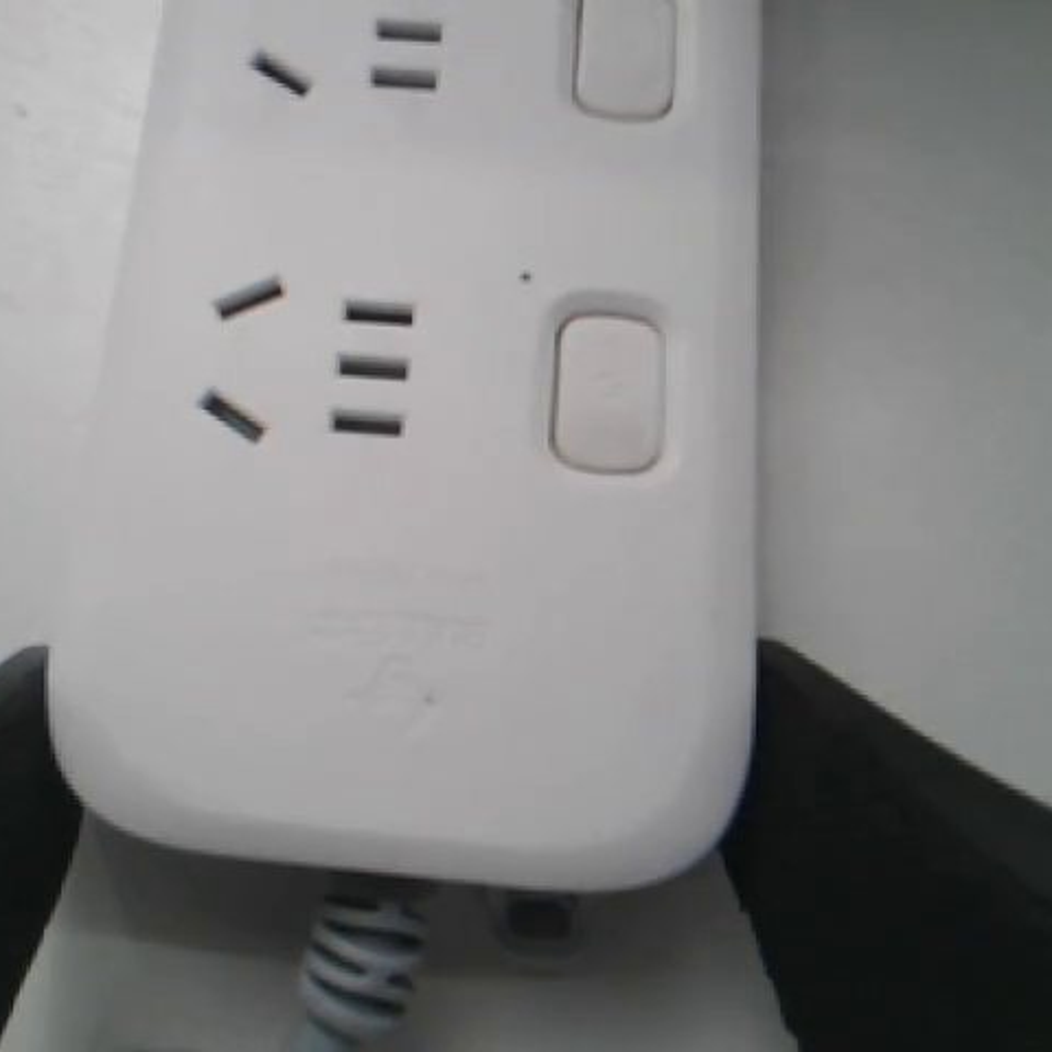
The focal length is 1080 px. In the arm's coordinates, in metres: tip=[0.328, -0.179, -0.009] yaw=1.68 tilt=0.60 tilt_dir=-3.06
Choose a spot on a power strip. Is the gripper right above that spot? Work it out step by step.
Power strip: at (417, 549)
Going straight down, the gripper lands at: (405, 765)
Offset right in the picture ≈ 0.000 m
Offset up in the picture ≈ 0.022 m
Picture right, in the arm's axes = (cos(yaw), sin(yaw)) = (cos(1.68), sin(1.68)) = (-0.109, 0.994)
Picture up, in the arm's axes = (-sin(yaw), cos(yaw)) = (-0.994, -0.109)
Move = offset right × picture right + offset up × picture up = 0.000 × (-0.109, 0.994) + 0.022 × (-0.994, -0.109) = (-0.022, -0.002) m
New position = tip + move = (0.328, -0.179) + (-0.022, -0.002) = (0.306, -0.181) m
Length of the move = √((-0.022)² + (-0.002)²) = 0.022 m
Lined up (within 0.02 m)? 0.022 ≥ 0.02, so no
